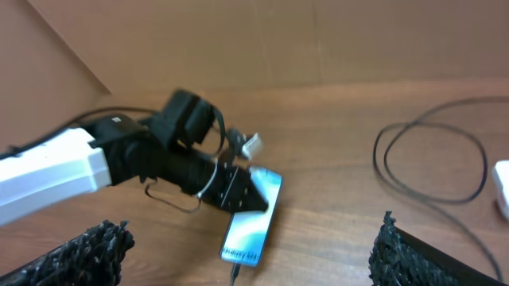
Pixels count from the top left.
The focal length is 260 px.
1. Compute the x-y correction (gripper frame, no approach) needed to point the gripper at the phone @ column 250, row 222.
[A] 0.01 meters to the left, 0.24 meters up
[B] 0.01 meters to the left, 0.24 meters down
B
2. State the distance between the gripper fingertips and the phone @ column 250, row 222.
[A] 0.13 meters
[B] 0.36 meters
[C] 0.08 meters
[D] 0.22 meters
B
